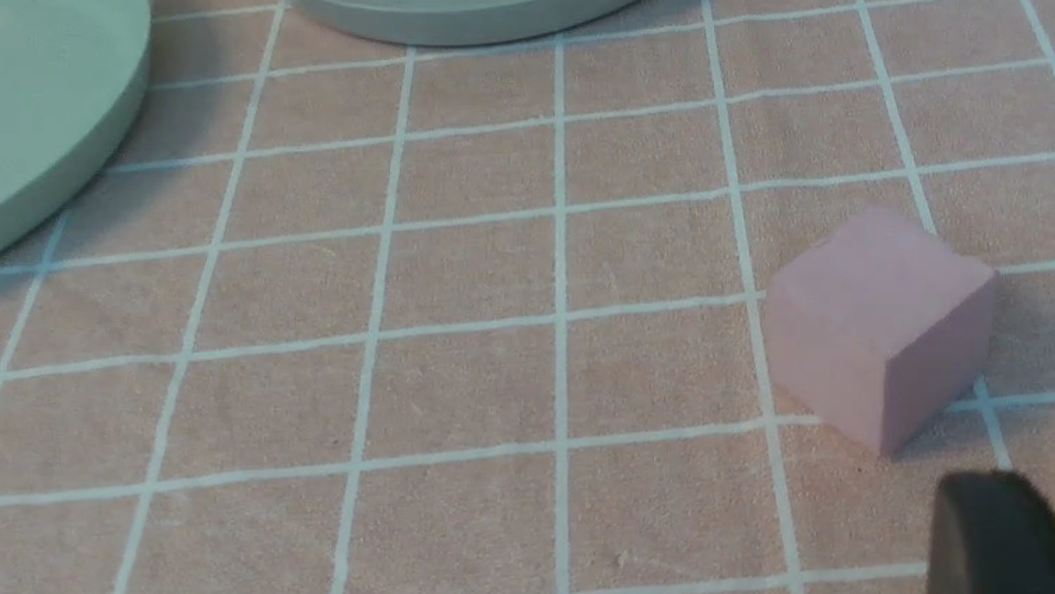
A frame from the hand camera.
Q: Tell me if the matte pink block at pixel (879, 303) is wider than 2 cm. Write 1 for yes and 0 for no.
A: 1
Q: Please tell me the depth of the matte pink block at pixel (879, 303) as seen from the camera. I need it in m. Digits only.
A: 0.263
